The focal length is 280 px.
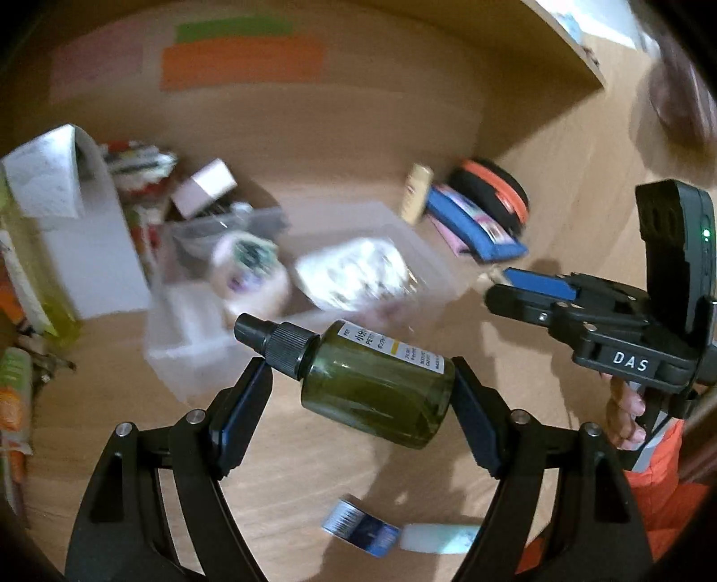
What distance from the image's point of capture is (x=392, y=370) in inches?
3.70

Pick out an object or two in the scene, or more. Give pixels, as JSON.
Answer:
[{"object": "small tube", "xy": [437, 537]}]

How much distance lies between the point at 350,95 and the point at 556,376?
452 mm

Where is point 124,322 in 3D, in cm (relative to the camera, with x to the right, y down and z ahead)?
(-25.5, 3.6, 21.9)

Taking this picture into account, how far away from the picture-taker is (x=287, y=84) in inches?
10.57

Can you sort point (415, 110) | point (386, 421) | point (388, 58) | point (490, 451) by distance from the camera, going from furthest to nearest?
1. point (415, 110)
2. point (388, 58)
3. point (386, 421)
4. point (490, 451)

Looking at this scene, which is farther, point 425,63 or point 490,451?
point 425,63

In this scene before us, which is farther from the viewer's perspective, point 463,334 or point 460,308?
point 460,308

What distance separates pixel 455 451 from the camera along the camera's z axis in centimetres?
19.0

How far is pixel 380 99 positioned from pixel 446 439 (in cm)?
42.7

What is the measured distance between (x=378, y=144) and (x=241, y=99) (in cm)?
21.6

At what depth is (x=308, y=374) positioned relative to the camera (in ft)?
0.32

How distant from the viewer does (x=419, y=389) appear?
91 mm

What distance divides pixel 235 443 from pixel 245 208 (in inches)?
11.39

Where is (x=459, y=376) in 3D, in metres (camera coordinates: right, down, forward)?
(0.039, 0.033, 0.097)

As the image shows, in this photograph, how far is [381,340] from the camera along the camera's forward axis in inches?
4.08

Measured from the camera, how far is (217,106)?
0.815 feet

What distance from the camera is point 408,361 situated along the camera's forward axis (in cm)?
9.7
